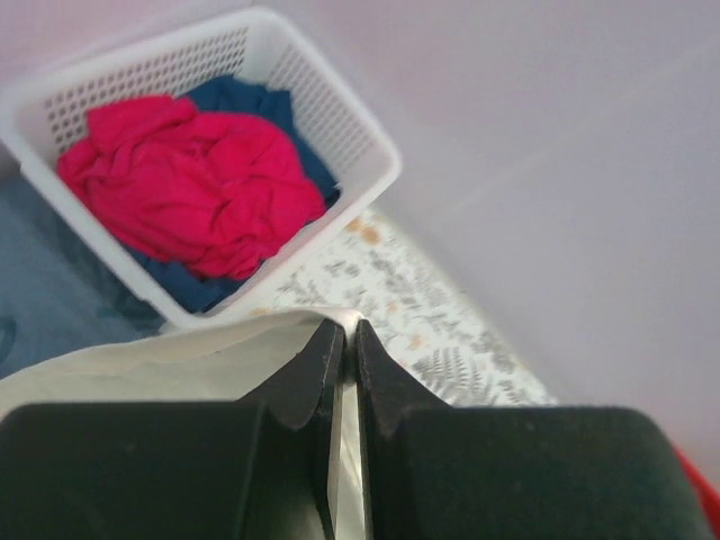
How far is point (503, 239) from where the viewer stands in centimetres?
60.0

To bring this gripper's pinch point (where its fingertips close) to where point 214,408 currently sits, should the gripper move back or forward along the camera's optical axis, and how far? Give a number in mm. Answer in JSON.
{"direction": "back", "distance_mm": 115}

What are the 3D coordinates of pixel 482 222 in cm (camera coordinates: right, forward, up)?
(17.8, 60.1, 7.1)

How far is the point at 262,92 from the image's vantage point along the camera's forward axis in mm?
549

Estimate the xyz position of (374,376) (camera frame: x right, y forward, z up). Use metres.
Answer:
(0.005, 0.093, -0.021)

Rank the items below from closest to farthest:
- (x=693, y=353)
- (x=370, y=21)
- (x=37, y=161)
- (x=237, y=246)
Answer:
(x=37, y=161)
(x=237, y=246)
(x=370, y=21)
(x=693, y=353)

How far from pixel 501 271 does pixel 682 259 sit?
216 millimetres

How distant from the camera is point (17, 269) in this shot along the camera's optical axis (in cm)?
38.1

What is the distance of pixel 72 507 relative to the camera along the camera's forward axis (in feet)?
0.097

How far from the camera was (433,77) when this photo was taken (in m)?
0.503

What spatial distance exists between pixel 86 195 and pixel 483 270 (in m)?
0.513

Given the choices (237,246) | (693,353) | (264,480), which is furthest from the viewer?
(693,353)

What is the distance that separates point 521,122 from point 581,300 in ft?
0.878

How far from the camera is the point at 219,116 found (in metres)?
0.510

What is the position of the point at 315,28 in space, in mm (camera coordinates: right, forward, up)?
(-44, 537, 301)

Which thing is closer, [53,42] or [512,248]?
[53,42]

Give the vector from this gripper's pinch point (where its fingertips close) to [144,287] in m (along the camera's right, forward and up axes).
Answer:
(-0.167, 0.208, 0.007)

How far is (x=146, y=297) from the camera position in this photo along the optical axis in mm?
356

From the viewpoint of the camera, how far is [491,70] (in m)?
0.466

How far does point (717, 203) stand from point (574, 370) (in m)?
0.342

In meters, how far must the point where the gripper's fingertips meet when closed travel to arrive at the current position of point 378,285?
0.459

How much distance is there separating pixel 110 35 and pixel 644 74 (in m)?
0.490

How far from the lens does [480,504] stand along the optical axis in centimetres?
3.0

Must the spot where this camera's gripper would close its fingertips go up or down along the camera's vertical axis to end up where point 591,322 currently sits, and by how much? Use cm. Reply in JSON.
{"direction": "down", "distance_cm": 5.0}

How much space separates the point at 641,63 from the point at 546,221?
20.0 centimetres

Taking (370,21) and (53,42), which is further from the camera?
(370,21)

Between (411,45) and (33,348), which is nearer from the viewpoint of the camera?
(33,348)
